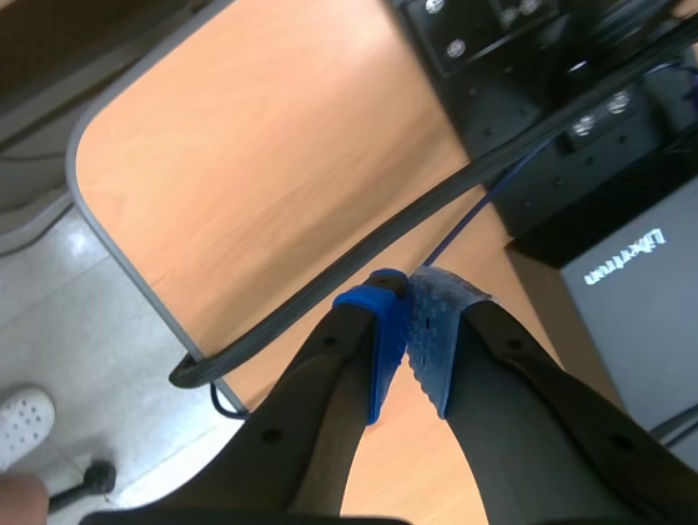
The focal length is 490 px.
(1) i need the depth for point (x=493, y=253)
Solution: around 37.5 cm
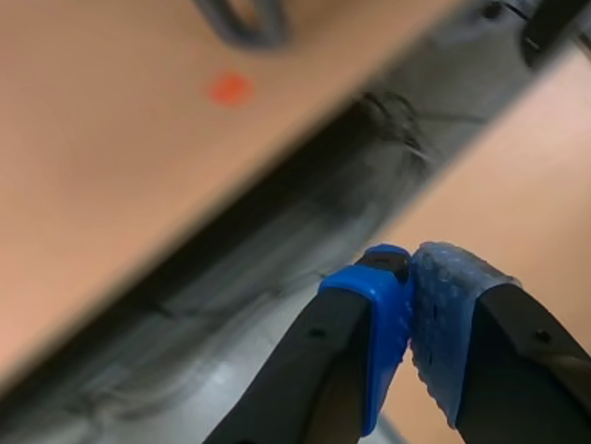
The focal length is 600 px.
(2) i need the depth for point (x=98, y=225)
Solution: around 40.4 cm
